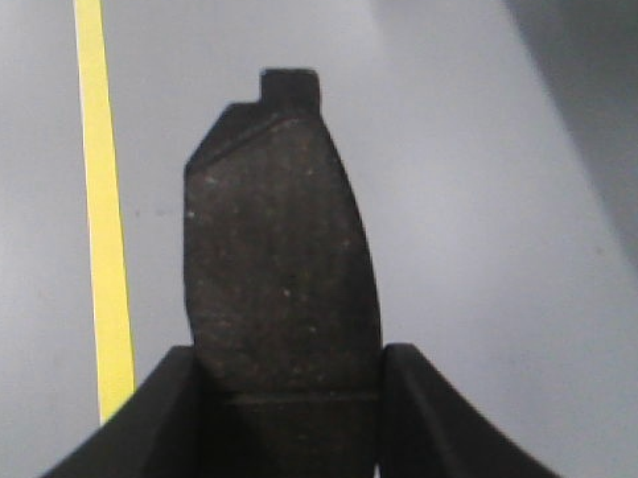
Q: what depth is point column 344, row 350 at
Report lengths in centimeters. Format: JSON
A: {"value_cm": 11.7}
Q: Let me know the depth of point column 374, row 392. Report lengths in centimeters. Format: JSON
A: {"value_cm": 11.7}
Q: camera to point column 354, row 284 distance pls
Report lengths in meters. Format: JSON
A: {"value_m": 0.116}
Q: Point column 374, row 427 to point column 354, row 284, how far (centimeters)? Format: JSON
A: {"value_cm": 2.6}
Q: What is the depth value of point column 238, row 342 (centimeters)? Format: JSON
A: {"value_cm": 11.5}
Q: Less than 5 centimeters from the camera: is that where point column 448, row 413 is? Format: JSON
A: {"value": false}
